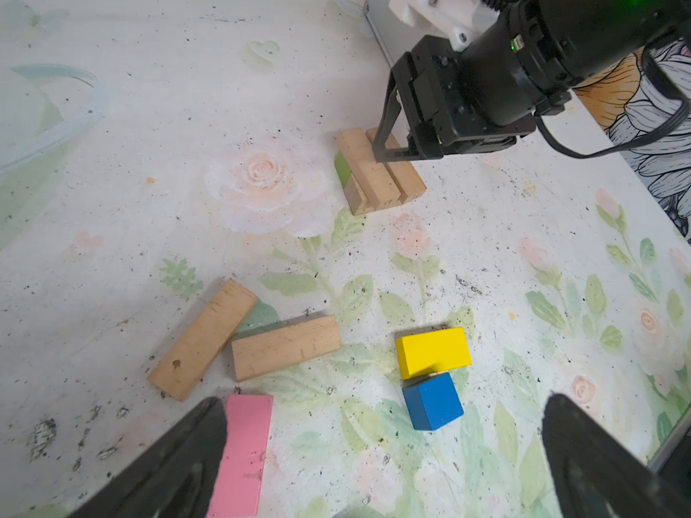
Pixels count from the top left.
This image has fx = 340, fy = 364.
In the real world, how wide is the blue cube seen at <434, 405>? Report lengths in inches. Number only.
1.5
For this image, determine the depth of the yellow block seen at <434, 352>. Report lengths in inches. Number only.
11.0
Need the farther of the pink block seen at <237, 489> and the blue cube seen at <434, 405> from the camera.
blue cube
